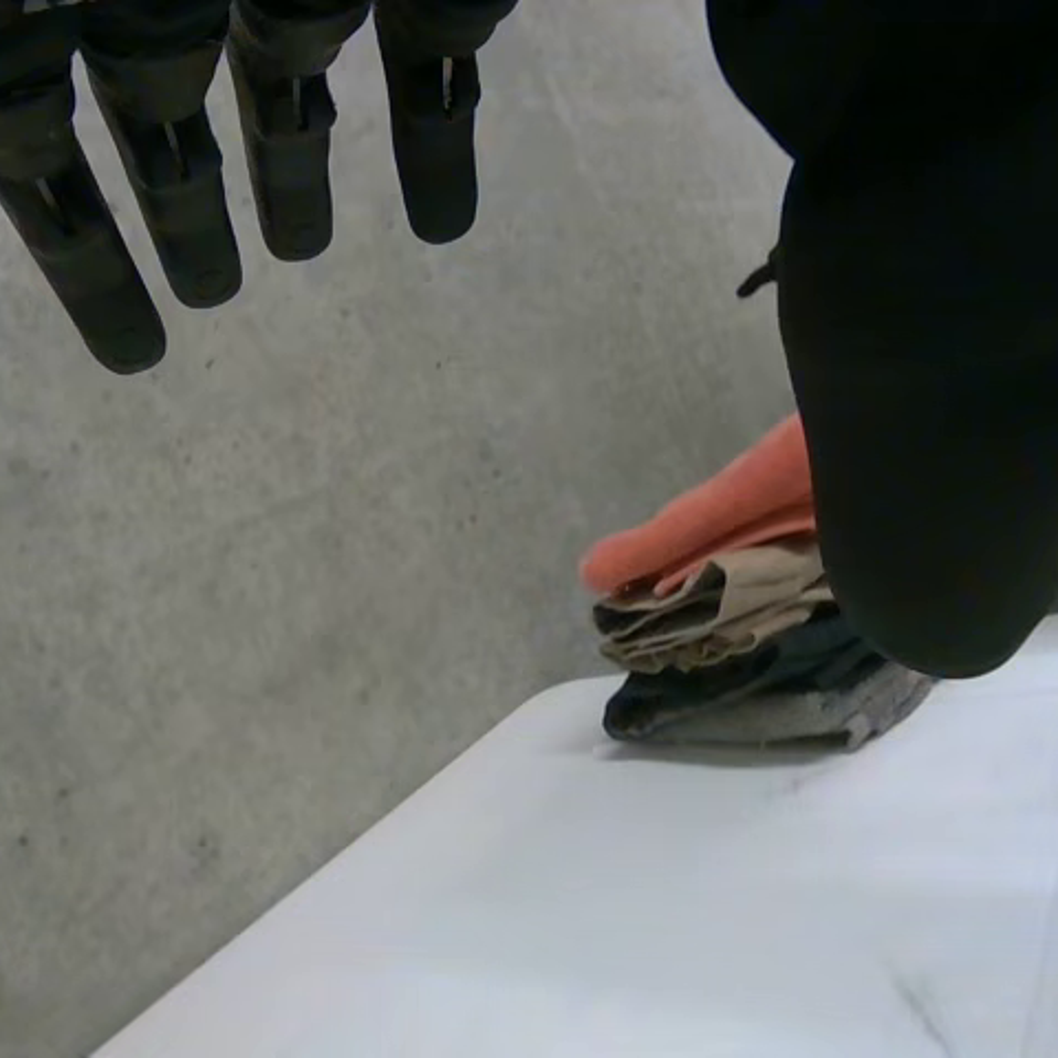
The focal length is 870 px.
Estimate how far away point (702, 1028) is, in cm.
38.5
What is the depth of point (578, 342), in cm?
118.8
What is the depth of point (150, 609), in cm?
69.1
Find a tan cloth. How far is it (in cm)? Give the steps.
Pixel: (752, 594)
Edges: (700, 571), (730, 656)
Apparent size = √((730 - 700)² + (656 - 571)²) = 90 px
Physical size ≈ 6.0 cm
Depth = focal length · physical size / apparent size = 870 · 6.0 / 90 = 58.0 cm
